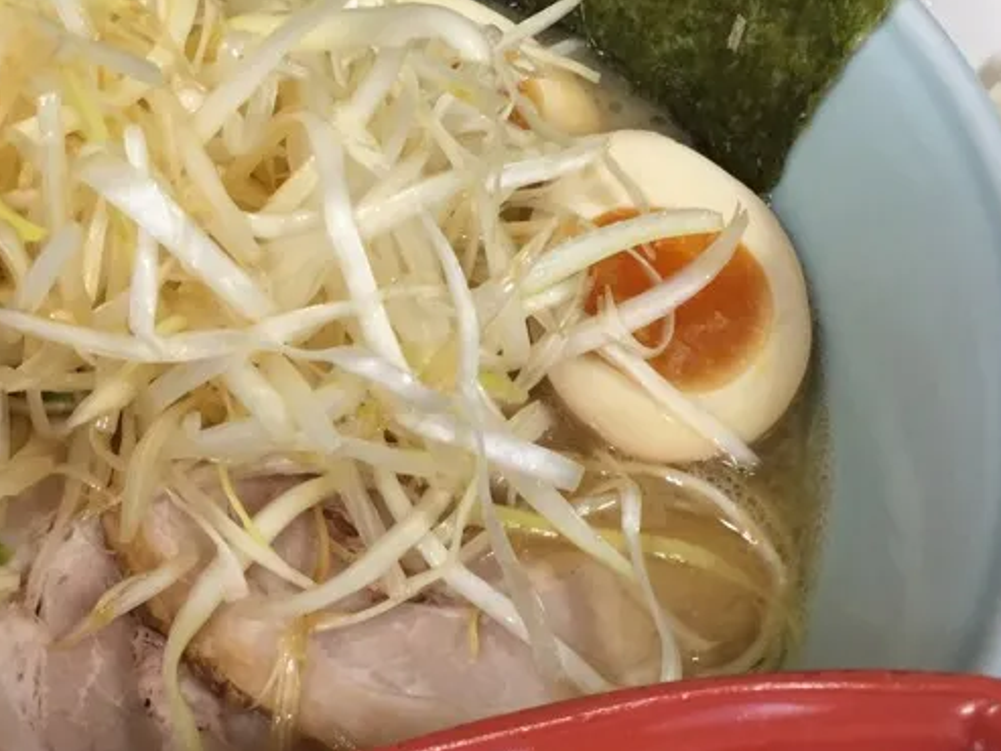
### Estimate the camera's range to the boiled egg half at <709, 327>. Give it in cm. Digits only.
27.3

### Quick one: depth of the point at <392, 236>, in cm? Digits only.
25.8

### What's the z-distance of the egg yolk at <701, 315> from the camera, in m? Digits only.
0.274

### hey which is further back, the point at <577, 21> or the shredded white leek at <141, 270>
point at <577, 21>

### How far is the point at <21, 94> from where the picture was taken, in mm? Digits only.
256

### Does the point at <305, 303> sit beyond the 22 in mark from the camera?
no

